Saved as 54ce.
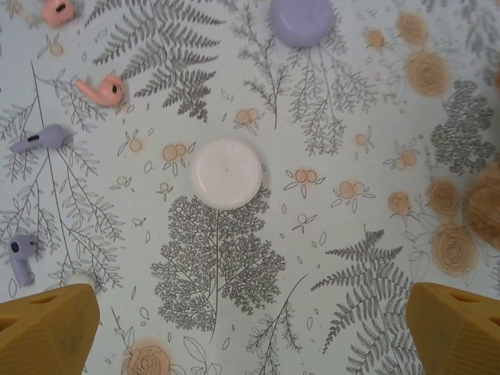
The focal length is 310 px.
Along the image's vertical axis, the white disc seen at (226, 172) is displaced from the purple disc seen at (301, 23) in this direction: down.
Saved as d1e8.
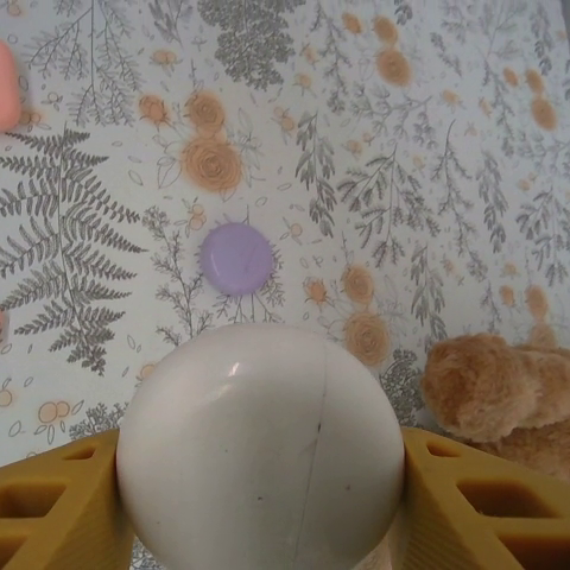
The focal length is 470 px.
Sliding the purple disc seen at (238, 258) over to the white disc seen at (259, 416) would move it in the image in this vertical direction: down.
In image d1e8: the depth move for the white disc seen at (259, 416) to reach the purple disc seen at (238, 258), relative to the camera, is farther
